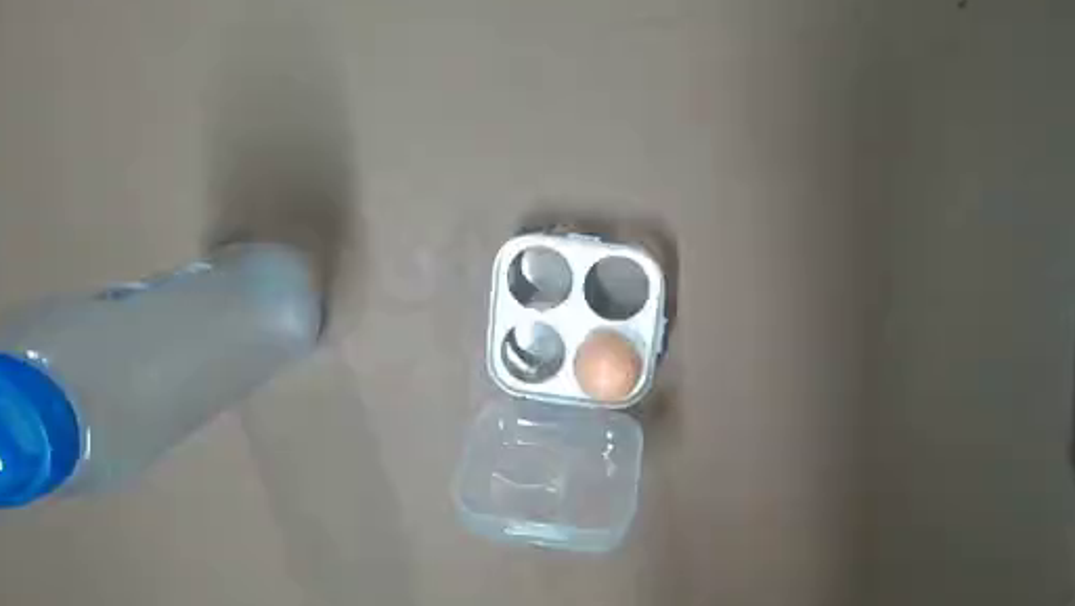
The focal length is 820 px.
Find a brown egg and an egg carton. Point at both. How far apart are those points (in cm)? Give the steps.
Brown egg: pixel (606, 365), depth ~ 48.5 cm
Egg carton: pixel (564, 288), depth ~ 51.1 cm
Offset across the image ~ 5.6 cm
Depth offset = 51.1 - 48.5 = 2.6 cm
Distance = sqrt(offset across the image**2 + depth offset**2) = sqrt(5.6**2 + 2.6**2) = 6.2 cm
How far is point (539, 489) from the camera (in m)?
0.481
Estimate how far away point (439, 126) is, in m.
0.502
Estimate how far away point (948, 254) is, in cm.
49.9
